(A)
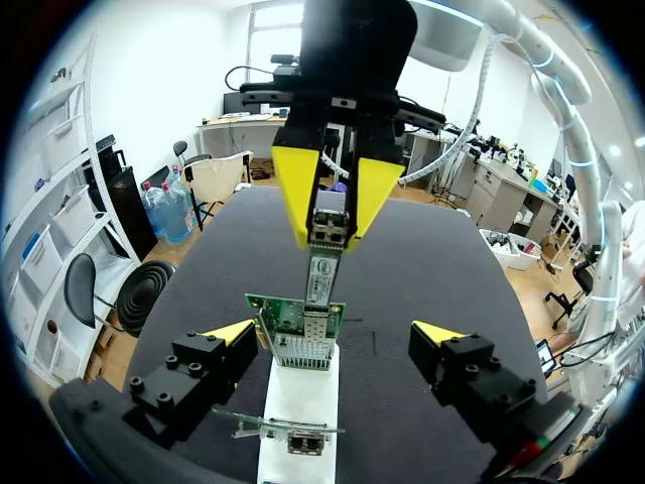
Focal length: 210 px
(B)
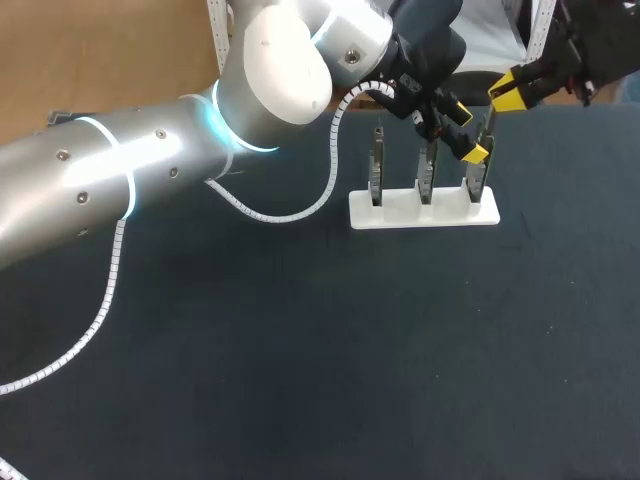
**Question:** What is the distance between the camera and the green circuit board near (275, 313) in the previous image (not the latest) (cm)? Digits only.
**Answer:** 14.1

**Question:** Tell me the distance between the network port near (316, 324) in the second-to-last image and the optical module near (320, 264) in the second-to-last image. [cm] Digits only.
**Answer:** 5.5

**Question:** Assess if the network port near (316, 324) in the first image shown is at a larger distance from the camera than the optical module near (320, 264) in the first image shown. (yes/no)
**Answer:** yes

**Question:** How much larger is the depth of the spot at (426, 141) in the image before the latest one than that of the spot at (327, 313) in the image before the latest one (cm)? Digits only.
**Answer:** 209.2

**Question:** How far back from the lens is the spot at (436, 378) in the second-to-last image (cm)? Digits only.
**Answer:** 7.1

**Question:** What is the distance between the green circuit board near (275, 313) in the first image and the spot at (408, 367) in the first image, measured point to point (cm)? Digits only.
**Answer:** 20.1

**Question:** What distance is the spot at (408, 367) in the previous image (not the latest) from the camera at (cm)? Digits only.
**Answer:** 23.3

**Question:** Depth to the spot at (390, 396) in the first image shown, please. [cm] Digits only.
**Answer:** 20.3

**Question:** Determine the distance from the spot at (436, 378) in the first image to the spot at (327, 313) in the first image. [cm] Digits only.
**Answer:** 8.0

